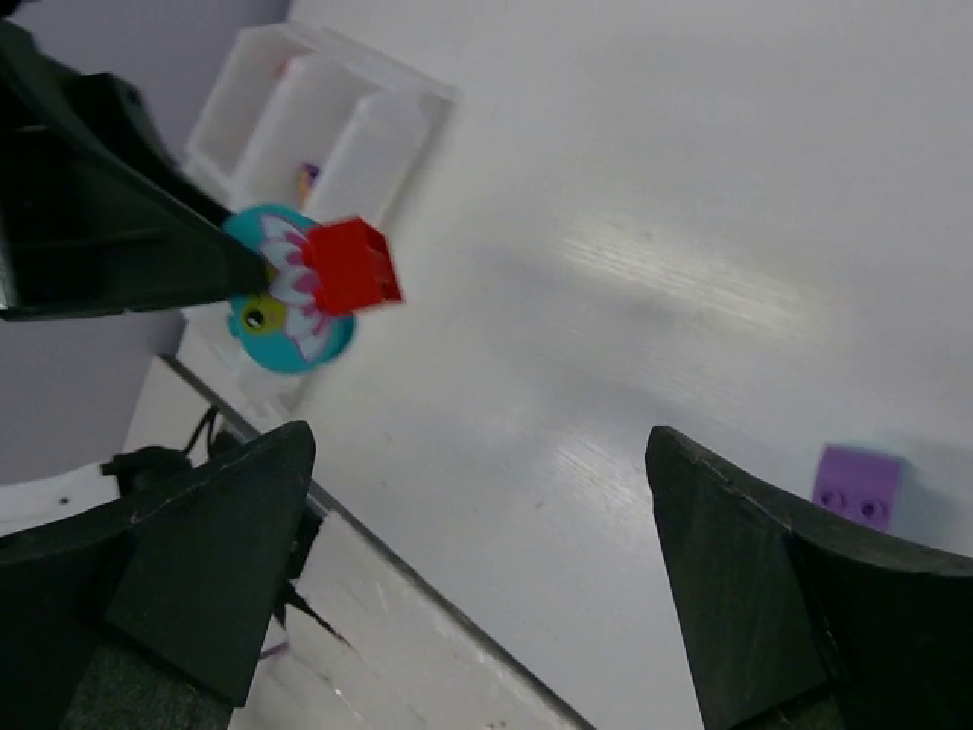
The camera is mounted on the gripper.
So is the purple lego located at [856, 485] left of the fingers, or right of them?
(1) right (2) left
(1) right
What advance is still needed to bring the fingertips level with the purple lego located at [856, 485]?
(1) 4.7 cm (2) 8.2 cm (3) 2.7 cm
(1) 4.7 cm
